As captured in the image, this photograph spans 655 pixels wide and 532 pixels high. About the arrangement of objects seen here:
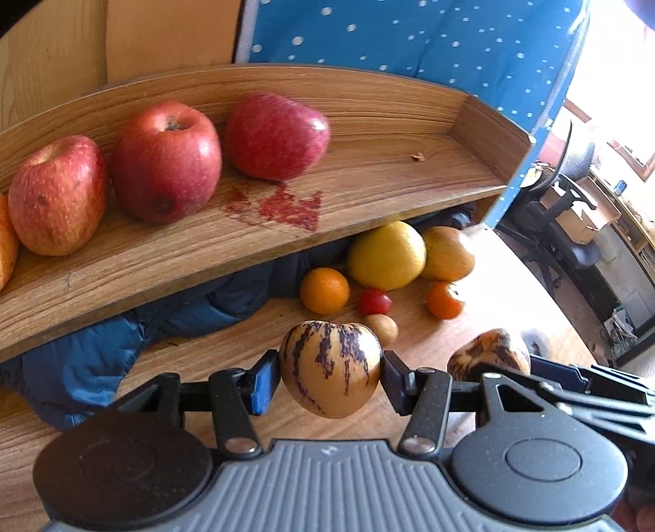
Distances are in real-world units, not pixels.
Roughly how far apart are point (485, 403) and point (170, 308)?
0.170 meters

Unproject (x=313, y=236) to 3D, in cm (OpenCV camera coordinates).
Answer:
(-1.0, -2.8, 18.3)

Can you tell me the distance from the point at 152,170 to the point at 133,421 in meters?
0.116

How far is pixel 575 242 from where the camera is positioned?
3.696 ft

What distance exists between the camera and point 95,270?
0.128m

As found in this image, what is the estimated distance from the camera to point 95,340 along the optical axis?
12.8cm

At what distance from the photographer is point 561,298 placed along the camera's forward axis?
152.4cm

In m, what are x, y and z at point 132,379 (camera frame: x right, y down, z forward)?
(-0.129, 0.063, 0.161)

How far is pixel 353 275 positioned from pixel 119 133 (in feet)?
0.630

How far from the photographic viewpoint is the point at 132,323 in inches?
5.80

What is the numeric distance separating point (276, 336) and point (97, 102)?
203mm

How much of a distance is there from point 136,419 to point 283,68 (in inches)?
8.86

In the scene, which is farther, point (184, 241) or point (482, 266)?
point (482, 266)

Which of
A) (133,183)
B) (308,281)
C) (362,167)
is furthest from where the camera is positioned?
(362,167)

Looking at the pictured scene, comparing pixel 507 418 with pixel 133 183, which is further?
pixel 133 183

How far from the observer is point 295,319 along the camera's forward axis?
8.71 inches

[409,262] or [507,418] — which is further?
[409,262]

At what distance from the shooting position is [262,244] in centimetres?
16.8

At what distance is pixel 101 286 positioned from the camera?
0.410 feet

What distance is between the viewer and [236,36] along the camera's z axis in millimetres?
151

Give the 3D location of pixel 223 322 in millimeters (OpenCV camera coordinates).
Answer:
(-72, 27, 198)

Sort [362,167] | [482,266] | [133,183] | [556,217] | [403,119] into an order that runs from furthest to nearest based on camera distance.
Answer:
[556,217] > [482,266] > [403,119] > [362,167] > [133,183]

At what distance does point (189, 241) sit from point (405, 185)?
0.575ft
